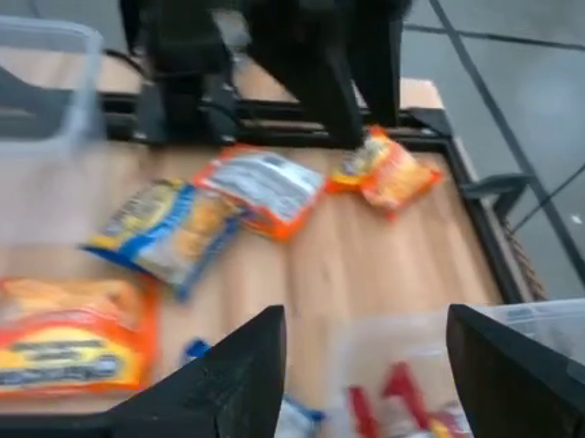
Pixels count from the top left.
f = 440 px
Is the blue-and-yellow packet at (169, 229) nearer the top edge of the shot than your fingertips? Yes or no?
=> yes
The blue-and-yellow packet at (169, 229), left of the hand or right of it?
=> left
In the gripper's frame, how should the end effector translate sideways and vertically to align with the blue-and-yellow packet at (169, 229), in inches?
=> 6.6 inches to the left, 3.2 inches down
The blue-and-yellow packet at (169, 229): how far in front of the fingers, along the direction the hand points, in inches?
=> 12.3 inches
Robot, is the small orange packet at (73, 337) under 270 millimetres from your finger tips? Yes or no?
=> no
